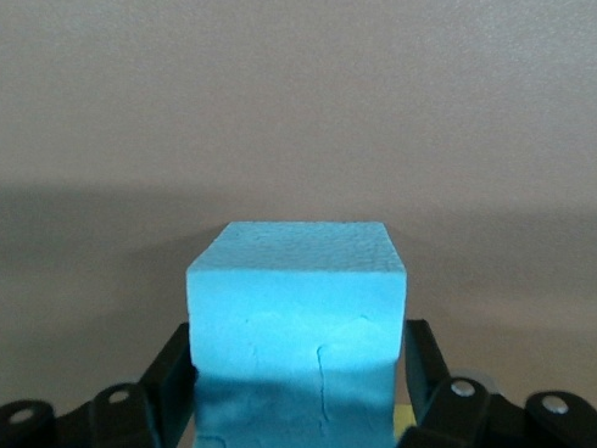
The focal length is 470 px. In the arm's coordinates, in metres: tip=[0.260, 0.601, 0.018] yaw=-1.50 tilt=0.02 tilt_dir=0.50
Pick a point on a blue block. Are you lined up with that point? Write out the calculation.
Blue block: pixel (297, 302)
Going straight down, the gripper lands at: (305, 336)
Error right in the image ≈ 0.001 m
Error up in the image ≈ 0.027 m
Image right, in the arm's axes = (cos(yaw), sin(yaw)) = (cos(-1.50), sin(-1.50)) = (0.071, -0.997)
Image up, in the arm's axes = (-sin(yaw), cos(yaw)) = (0.997, 0.071)
Move = error right × image right + error up × image up = 0.001 × (0.071, -0.997) + 0.027 × (0.997, 0.071) = (0.027, 0.001) m
Goal = tip + move = (0.260, 0.601) + (0.027, 0.001) = (0.287, 0.602) m
Distance to move = √(0.027² + 0.001²) = 0.027 m
Lined up (within 0.02 m)? 0.027 ≥ 0.02, so no
